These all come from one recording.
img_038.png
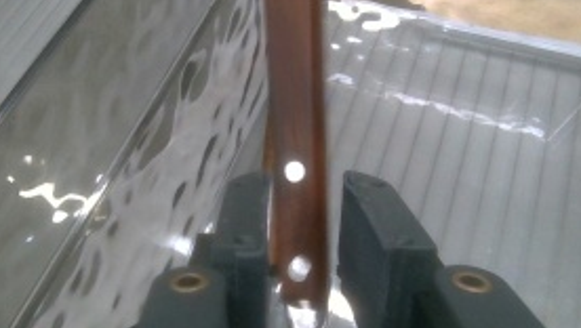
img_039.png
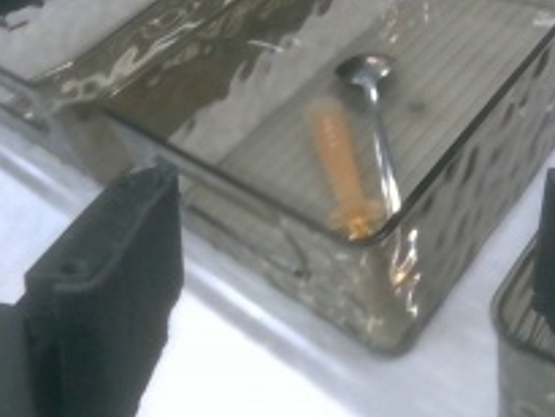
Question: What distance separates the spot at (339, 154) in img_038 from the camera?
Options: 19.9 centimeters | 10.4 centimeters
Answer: 19.9 centimeters

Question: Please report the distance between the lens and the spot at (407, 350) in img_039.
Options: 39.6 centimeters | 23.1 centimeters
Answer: 23.1 centimeters

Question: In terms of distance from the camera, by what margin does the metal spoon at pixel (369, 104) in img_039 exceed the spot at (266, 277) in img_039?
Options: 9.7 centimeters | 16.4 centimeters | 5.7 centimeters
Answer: 5.7 centimeters

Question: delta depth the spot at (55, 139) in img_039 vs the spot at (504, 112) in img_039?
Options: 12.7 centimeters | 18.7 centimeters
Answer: 12.7 centimeters

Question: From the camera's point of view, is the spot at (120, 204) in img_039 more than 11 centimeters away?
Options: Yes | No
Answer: No

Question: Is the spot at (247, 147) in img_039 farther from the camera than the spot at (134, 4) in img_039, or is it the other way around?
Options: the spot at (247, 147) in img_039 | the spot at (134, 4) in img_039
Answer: the spot at (134, 4) in img_039

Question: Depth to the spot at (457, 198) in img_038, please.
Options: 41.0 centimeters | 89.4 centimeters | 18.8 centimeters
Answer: 18.8 centimeters

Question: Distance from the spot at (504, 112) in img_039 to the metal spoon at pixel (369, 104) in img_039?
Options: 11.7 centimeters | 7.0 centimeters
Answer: 11.7 centimeters

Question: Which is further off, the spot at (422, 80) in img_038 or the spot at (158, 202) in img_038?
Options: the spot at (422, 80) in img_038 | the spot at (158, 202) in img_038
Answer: the spot at (422, 80) in img_038

